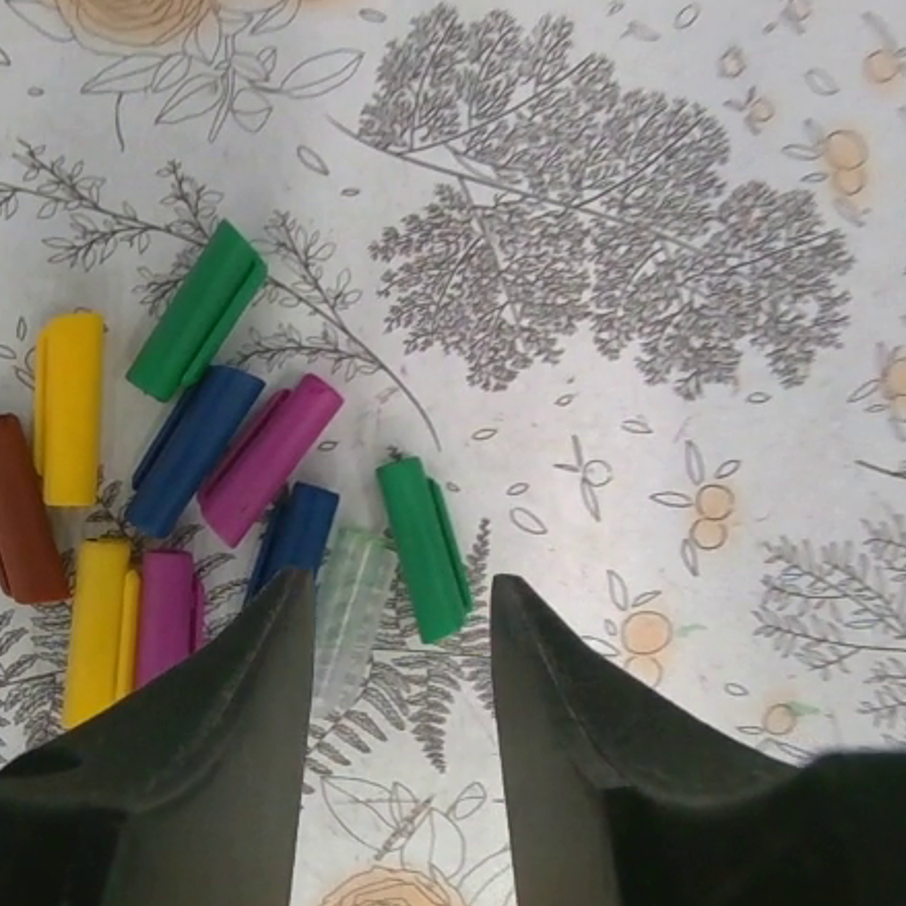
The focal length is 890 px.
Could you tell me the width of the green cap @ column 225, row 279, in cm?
1.4 cm.
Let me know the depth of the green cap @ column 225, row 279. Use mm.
193 mm.
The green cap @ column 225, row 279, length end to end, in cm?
3.9 cm.
